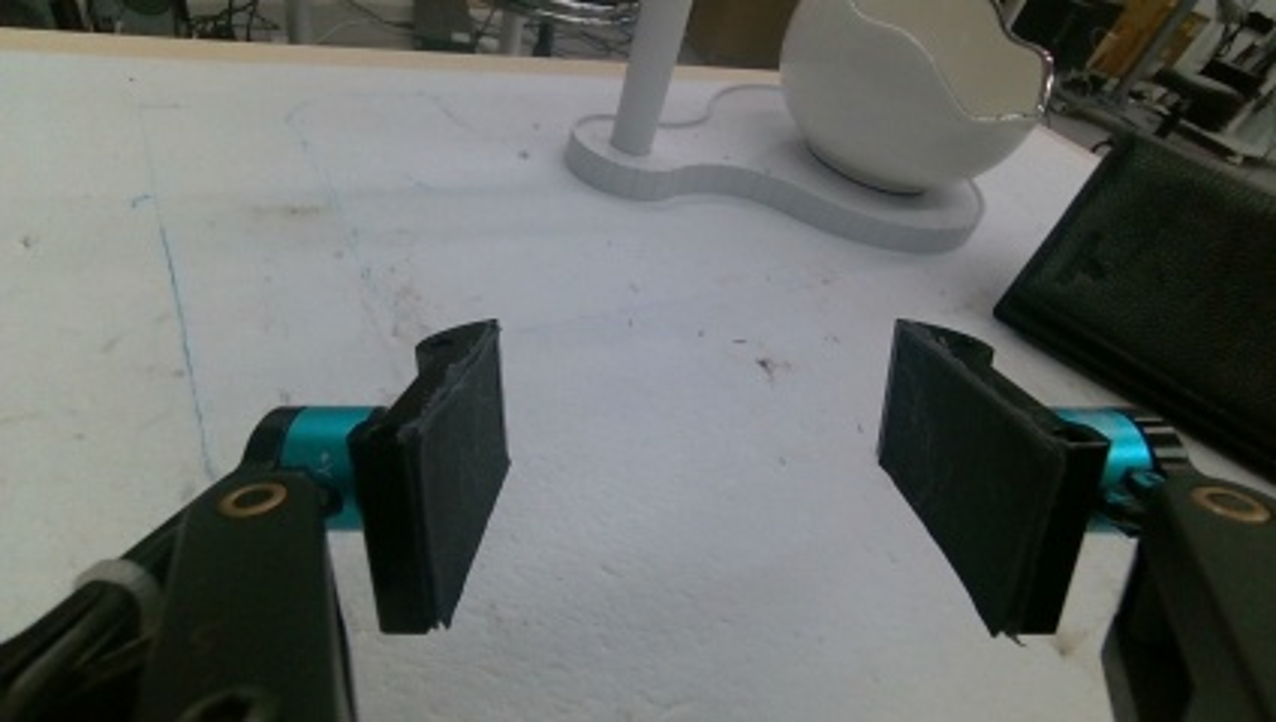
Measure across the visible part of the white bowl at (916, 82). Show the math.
True size ≈ 13.2 cm
Edge pixels: (786, 96), (1045, 96)
Apparent size = 1045 - 786 = 259 px
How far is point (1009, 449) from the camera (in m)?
0.08
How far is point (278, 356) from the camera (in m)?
0.18
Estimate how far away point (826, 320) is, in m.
0.27
